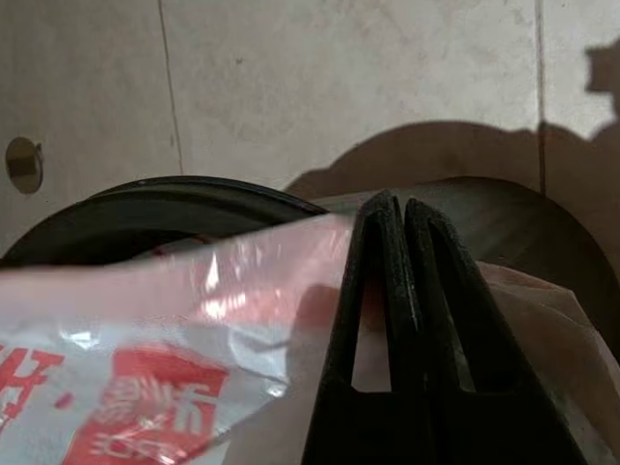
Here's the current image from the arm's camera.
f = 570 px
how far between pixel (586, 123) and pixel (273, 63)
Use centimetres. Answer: 22.3 centimeters
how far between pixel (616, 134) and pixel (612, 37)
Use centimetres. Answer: 5.4 centimeters
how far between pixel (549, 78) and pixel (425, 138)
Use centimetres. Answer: 8.6 centimeters
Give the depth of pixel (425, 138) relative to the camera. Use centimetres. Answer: 37.7 centimeters
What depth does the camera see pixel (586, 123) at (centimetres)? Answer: 32.4 centimeters
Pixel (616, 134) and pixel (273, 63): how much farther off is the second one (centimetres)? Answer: 10.9 centimeters
